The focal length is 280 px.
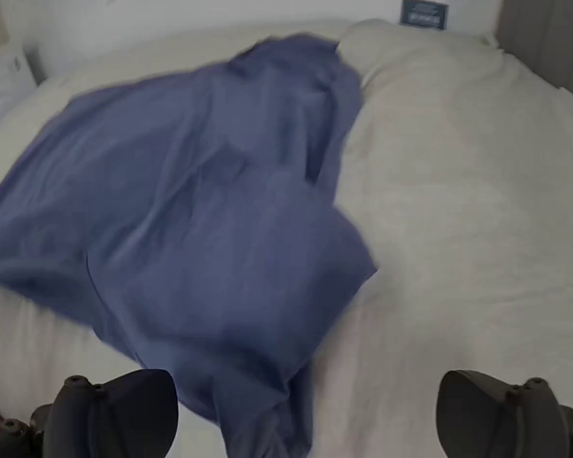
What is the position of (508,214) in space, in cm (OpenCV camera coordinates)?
(19.0, -1.5, 18.7)

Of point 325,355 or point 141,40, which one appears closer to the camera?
point 325,355

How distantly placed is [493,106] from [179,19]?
3.846ft

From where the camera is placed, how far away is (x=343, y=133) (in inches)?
10.55

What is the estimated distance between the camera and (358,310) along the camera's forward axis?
163mm

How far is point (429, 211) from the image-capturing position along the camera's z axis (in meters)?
0.20

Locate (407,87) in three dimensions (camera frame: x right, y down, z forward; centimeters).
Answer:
(16.3, -19.8, 32.8)

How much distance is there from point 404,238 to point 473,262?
56mm

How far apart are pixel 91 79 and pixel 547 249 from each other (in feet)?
3.17

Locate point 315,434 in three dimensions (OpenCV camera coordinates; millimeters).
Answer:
(14, 112, 123)

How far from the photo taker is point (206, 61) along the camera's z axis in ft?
1.56

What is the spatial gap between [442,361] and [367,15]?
1.13m

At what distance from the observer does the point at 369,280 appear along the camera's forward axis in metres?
0.17

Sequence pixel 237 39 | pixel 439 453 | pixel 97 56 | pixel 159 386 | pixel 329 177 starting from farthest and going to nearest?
pixel 97 56 > pixel 237 39 > pixel 329 177 > pixel 439 453 > pixel 159 386

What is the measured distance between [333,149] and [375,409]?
8.56 inches

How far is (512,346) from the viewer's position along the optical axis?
128 mm

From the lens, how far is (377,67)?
380mm

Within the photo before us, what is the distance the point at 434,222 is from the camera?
0.20 metres

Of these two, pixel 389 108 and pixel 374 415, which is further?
pixel 389 108

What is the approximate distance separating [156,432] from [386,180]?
23.2 centimetres

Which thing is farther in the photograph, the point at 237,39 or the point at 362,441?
the point at 237,39

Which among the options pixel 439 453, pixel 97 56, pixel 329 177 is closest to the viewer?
pixel 439 453

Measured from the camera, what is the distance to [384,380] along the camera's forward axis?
135mm
